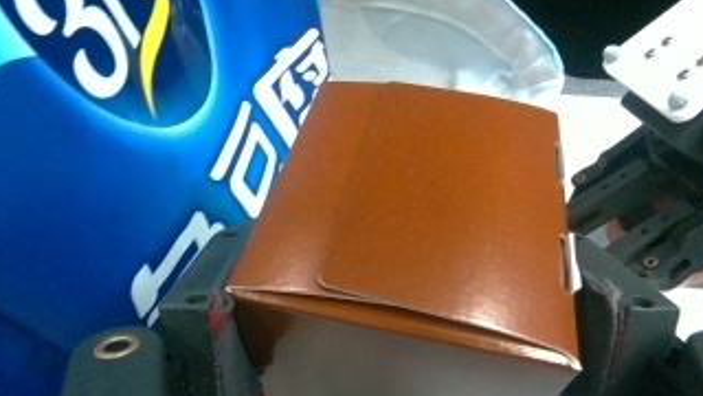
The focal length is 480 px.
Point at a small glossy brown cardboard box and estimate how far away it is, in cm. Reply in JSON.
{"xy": [405, 311], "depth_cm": 7.0}
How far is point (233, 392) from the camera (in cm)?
8.0
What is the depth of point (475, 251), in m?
0.076
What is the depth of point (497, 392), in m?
0.075
